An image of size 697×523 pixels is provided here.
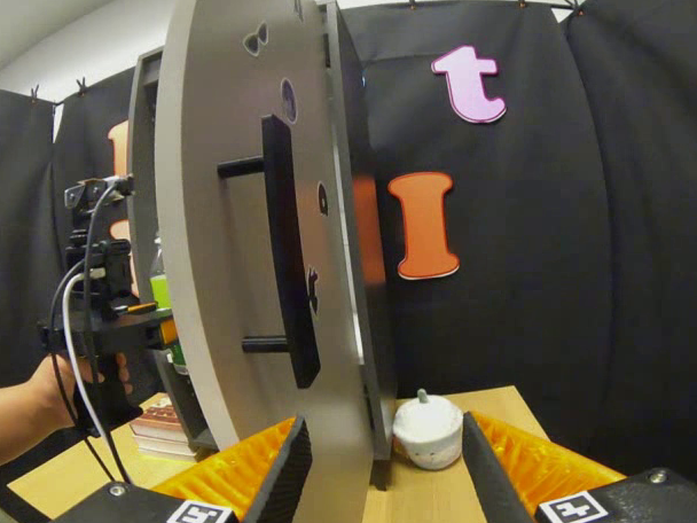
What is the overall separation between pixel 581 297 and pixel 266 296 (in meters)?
0.765

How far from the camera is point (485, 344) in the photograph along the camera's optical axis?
29.23 inches

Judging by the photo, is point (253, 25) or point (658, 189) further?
point (658, 189)

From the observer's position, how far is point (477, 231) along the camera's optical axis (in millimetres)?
709

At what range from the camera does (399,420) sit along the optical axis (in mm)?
519

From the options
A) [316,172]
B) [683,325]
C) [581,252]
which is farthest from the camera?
[581,252]

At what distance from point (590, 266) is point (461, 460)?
0.537 metres

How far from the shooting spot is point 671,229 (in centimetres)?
50.7

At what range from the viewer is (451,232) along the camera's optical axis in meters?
0.716

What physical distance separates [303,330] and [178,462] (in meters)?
0.632

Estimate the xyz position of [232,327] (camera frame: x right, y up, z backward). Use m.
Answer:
(-0.048, -0.030, -0.143)

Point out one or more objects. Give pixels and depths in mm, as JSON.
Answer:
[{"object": "open cabinet door", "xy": [222, 210], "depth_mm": 145}]

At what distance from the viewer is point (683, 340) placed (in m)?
0.480

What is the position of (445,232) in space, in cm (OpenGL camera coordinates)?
(19.5, 6.7, -71.8)

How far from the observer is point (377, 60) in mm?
671

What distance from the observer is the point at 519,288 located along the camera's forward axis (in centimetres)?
71.5

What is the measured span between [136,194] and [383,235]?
0.470 meters

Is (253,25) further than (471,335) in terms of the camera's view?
No
